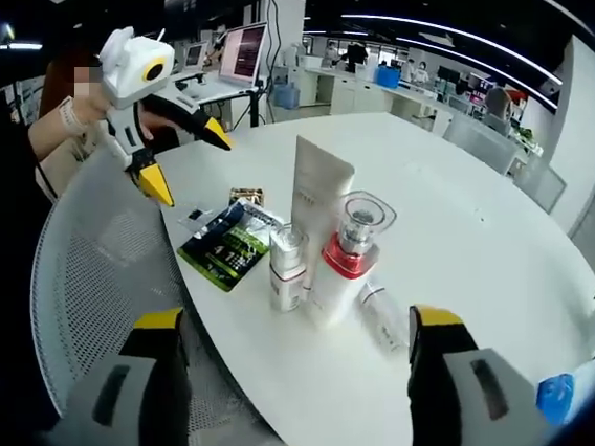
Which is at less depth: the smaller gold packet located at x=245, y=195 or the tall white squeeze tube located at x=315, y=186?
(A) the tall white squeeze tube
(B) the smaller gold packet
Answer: (A) the tall white squeeze tube
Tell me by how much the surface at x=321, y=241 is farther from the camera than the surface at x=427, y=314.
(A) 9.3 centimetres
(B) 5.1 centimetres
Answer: (A) 9.3 centimetres
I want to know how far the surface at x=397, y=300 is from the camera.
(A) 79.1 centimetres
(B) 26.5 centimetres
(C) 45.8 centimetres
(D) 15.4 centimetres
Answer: (B) 26.5 centimetres
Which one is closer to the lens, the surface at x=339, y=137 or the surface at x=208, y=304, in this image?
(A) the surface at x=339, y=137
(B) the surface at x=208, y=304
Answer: (B) the surface at x=208, y=304
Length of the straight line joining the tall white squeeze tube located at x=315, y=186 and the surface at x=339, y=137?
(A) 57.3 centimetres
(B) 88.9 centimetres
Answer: (A) 57.3 centimetres
